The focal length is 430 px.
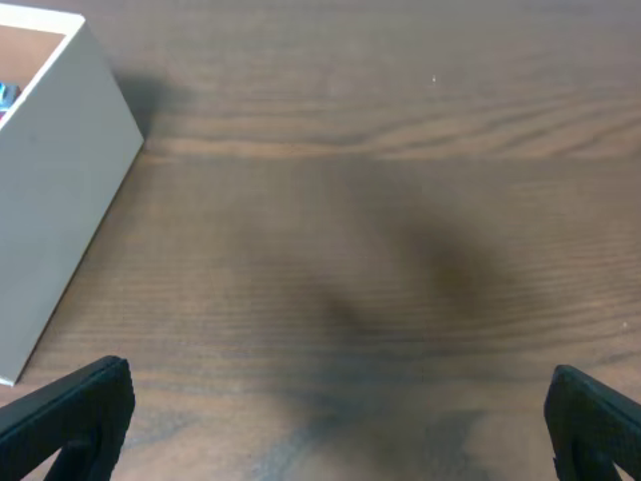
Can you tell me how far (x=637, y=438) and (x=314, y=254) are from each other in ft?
0.746

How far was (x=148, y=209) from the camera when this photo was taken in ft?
0.995

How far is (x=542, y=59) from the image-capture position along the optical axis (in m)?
0.388

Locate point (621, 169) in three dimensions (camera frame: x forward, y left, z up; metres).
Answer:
(0.324, -0.232, 0.055)

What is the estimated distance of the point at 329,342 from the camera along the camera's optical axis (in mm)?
256

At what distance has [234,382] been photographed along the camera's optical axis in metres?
0.244

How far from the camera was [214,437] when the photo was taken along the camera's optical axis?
0.756 feet

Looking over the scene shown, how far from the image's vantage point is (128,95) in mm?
359

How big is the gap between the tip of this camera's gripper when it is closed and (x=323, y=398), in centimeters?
15.5

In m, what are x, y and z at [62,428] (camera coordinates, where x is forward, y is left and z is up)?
(0.075, 0.044, -0.032)

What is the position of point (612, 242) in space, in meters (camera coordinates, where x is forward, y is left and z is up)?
(0.291, -0.201, -0.001)

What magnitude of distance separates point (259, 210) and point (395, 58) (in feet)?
0.652

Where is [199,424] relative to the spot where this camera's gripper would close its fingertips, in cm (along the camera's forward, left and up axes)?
(13.9, 6.7, -6.4)

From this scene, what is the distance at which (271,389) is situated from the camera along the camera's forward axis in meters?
0.243

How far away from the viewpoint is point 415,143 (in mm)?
335

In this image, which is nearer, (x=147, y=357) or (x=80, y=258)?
(x=147, y=357)

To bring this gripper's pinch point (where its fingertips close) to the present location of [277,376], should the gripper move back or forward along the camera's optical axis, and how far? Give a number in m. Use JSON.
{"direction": "forward", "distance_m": 0.152}

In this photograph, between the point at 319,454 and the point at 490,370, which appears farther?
the point at 490,370

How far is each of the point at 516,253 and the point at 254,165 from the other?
19.5 centimetres

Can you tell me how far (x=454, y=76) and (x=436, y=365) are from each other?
0.835 feet

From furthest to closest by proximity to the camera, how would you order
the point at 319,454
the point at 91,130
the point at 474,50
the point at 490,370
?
the point at 474,50 > the point at 91,130 > the point at 490,370 > the point at 319,454

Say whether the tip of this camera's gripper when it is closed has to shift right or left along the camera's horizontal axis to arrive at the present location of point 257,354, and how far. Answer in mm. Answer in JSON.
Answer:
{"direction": "left", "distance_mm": 39}

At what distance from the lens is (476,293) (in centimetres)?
27.2

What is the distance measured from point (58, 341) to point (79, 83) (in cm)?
15.0

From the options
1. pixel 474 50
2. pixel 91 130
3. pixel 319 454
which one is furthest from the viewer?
pixel 474 50

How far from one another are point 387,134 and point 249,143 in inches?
4.27

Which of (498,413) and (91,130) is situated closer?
(498,413)
